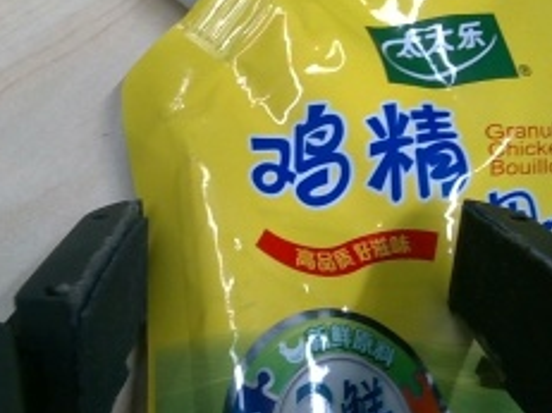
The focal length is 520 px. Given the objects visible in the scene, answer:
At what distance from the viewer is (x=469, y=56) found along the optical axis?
12.2 centimetres

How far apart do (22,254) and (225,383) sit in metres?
0.052

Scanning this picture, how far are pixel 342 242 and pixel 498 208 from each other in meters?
0.028

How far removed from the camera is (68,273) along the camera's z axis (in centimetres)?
6.6

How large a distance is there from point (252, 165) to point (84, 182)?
3.9cm

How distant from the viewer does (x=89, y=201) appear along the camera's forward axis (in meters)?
0.112

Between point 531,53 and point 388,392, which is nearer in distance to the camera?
point 388,392

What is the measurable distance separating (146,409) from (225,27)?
0.080 m

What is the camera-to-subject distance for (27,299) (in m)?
0.061

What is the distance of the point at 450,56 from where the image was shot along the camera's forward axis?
0.121 metres

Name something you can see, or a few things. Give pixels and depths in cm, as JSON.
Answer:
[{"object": "bouillon pouch", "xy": [419, 158], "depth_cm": 10.9}, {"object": "yellow pouch", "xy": [371, 192], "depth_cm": 10.5}]

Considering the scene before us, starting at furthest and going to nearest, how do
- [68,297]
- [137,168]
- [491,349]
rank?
[137,168]
[491,349]
[68,297]

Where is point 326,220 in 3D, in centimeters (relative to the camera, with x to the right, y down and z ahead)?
(1.0, 0.3, 10.2)

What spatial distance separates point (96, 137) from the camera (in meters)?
0.117

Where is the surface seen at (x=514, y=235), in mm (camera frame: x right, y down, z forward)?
(35, 4, 77)

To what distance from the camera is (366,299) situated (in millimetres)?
97

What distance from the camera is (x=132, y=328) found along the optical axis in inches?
3.26

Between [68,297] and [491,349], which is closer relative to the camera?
[68,297]
